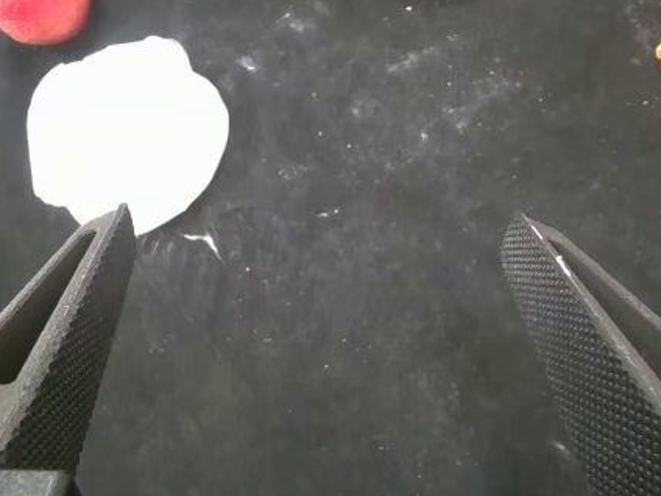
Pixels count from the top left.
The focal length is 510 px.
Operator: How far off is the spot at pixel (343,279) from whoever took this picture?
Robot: about 0.227 m
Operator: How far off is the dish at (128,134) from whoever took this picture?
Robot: about 0.239 m
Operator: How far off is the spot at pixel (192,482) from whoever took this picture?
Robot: about 0.210 m
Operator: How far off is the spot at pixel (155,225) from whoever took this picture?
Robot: about 0.255 m
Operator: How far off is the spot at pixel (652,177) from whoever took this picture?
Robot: about 0.215 m
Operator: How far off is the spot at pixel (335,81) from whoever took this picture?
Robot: about 0.262 m
